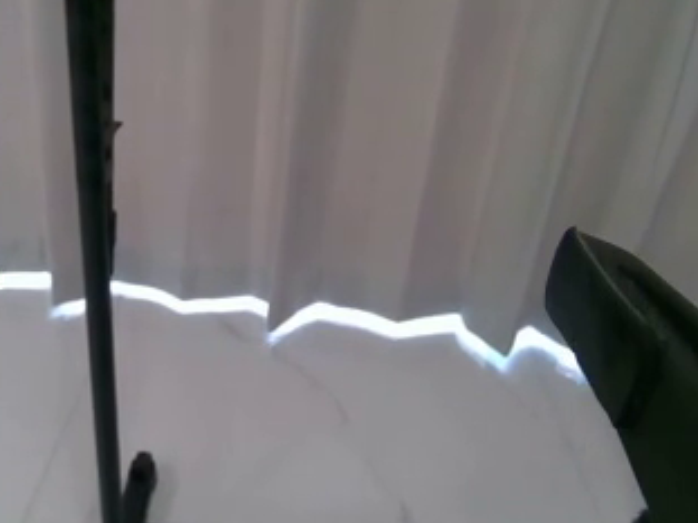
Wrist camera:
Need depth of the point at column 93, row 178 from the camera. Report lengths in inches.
20.8

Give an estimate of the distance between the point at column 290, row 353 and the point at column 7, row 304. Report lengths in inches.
21.3

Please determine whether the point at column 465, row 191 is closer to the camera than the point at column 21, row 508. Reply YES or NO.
NO

